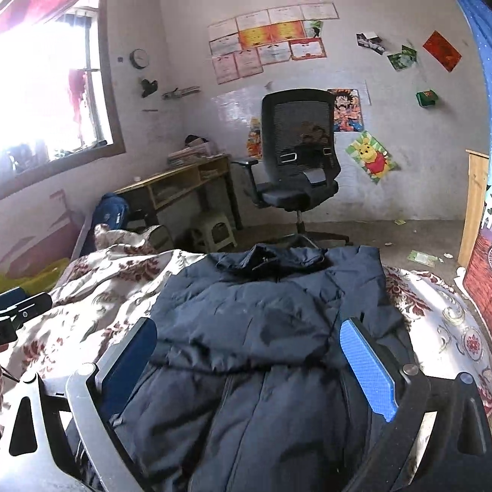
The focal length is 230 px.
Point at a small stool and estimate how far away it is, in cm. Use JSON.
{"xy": [212, 231], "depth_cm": 178.5}
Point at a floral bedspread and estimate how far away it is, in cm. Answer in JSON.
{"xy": [105, 291], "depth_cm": 59.0}
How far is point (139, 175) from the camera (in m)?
1.42
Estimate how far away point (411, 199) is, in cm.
160.5
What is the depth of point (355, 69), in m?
1.24
